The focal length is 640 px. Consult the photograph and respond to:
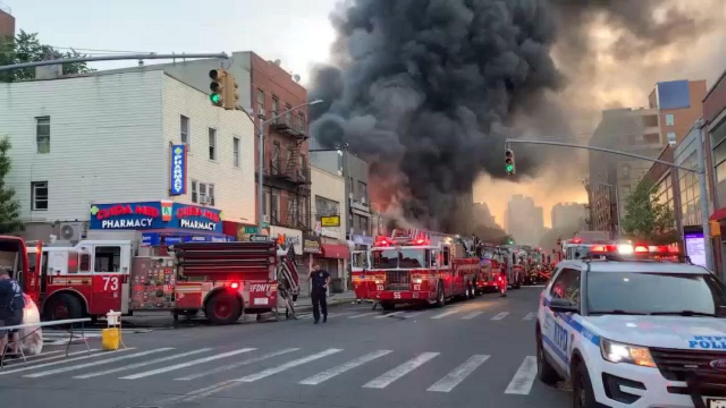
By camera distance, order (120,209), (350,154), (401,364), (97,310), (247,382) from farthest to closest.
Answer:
1. (350,154)
2. (120,209)
3. (97,310)
4. (401,364)
5. (247,382)

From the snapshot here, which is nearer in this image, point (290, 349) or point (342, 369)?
point (342, 369)

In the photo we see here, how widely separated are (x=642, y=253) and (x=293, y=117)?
2221cm

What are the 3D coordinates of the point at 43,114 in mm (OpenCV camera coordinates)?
(-12805, -3582, 25641)

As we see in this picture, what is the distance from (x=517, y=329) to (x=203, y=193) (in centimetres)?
1646

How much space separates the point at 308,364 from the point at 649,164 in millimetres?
59065

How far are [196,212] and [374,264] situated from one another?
816 centimetres

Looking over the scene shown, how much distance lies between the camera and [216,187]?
27.8 meters

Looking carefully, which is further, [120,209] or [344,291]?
[344,291]

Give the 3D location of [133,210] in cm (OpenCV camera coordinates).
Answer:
(-867, 26, 2423)

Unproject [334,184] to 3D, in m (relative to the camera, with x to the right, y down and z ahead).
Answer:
(-1.84, -1.27, 41.06)

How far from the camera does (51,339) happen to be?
13.8m

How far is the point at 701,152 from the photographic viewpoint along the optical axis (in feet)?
73.6

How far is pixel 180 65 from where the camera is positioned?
32812mm

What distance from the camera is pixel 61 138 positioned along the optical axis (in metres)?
25.4

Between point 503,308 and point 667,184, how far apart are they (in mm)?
30665

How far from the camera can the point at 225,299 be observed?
17.3 meters

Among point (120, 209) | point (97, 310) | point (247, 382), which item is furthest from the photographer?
point (120, 209)

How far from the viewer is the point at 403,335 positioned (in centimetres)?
1330

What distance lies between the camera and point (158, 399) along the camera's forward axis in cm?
691

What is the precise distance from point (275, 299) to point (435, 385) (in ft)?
34.8

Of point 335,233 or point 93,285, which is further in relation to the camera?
point 335,233

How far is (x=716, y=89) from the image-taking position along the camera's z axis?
28.2 metres
